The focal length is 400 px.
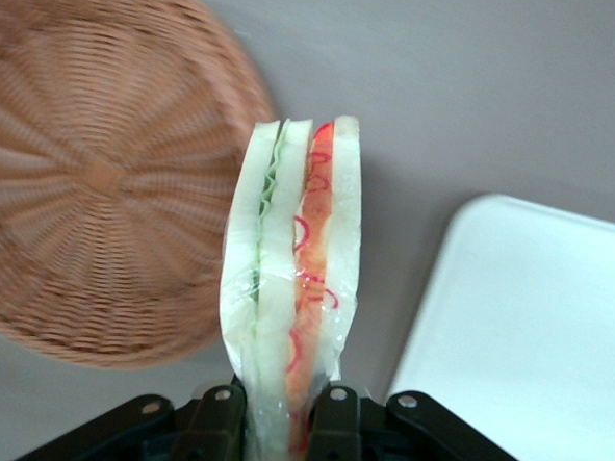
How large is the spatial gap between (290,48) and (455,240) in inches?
7.49

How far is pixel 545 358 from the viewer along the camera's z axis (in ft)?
1.103

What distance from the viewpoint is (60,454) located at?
0.093 m

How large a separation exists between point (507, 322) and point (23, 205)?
410 millimetres

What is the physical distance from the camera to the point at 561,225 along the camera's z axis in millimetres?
303

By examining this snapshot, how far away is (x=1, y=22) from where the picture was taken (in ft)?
0.922

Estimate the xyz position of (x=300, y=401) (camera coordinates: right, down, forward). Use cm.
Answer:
(-0.2, 5.4, 12.8)

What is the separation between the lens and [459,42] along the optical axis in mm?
278

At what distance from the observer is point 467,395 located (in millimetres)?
354

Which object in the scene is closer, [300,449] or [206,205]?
[300,449]

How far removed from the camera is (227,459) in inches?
3.47

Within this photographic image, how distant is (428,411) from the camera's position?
4.14 inches

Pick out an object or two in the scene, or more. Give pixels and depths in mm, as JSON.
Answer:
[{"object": "cream tray", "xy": [531, 333], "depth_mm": 331}, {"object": "reddish-brown wicker basket", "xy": [85, 177], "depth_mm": 322}, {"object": "sandwich", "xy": [292, 280], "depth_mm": 139}]

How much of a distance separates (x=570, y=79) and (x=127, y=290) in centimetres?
37.9

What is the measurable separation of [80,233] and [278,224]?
257mm

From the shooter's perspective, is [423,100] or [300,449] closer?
[300,449]

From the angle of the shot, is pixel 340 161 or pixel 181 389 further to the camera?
pixel 181 389

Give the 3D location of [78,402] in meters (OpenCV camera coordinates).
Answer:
(-0.228, 0.171, 0.404)
